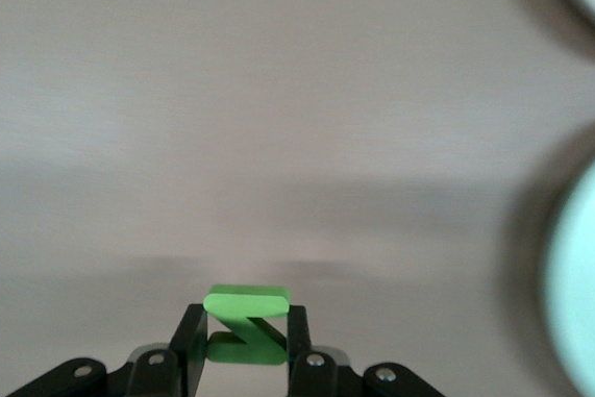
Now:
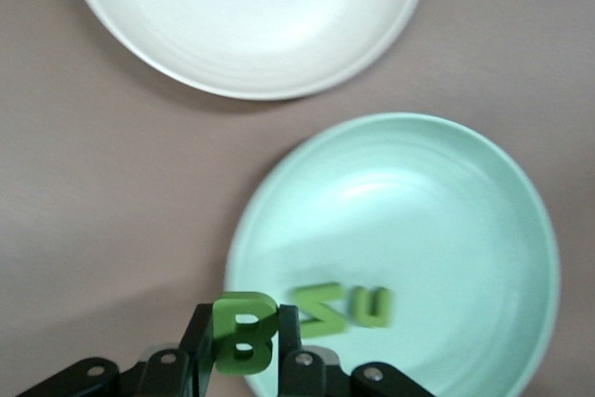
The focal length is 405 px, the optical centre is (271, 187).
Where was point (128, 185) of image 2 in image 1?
[490, 92]
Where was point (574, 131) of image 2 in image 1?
out of view
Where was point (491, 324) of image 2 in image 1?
out of view
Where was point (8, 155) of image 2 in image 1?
[401, 26]
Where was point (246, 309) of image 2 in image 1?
moved
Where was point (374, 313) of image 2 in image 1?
out of view
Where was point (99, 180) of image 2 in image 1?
[468, 78]
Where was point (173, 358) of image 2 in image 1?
on the gripper
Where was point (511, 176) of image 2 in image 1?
out of view
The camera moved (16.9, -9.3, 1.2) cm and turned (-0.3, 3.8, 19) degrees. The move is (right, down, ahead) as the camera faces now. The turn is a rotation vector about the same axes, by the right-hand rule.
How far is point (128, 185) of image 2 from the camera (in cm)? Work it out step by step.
Same point in image 1: (490, 92)
Lens distortion: small
Corrected for the turn = (490, 92) rotated by (0.3, -3.8, -19) degrees = (416, 33)
Shift in x = 416 - 128 = 288 px
Pixels from centre = 416 - 271 = 145 px
Depth = (focal length * move right - pixels from centre * move ahead) / shift = (405 * 16.9 - 145 * 1.2) / 288 = (6844.5 - 174) / 288 = 6670.5 / 288 = 23.2 cm
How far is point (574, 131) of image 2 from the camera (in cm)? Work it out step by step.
Same point in image 1: out of view, so can't triangulate
Depth: about 27.2 cm
